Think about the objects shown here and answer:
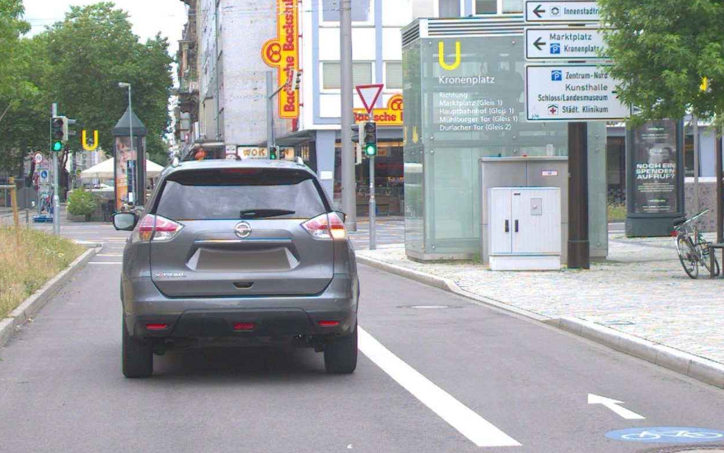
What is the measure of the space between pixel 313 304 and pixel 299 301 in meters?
0.12

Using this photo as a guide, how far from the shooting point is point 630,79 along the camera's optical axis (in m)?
32.9

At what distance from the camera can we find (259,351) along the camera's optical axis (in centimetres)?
1469

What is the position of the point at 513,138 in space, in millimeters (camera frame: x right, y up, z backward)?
(2731, 1585, -36026)

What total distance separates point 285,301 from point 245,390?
995 millimetres

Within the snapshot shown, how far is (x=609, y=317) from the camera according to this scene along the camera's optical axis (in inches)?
875

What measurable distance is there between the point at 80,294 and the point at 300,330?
46.8 feet

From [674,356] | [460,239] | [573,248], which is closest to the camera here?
[674,356]

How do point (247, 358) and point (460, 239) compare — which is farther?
point (460, 239)

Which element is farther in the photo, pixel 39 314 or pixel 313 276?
pixel 39 314

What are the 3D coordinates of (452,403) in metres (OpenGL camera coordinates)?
(0.63, -1.23, -14.06)

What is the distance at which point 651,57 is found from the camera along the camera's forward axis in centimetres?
2921

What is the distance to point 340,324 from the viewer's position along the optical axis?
47.4 ft

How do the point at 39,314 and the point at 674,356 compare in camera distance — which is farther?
the point at 39,314

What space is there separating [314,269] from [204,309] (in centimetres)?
85

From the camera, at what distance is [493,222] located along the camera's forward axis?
118 feet

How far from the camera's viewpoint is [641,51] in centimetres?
2961

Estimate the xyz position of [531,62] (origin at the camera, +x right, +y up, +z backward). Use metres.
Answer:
(3.06, 2.94, -36.04)

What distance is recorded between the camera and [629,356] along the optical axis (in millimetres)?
17819

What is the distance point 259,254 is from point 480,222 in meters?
21.9

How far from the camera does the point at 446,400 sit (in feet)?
46.9

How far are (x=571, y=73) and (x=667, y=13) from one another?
4351 millimetres

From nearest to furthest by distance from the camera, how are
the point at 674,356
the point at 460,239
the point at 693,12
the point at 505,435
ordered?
the point at 505,435
the point at 674,356
the point at 693,12
the point at 460,239
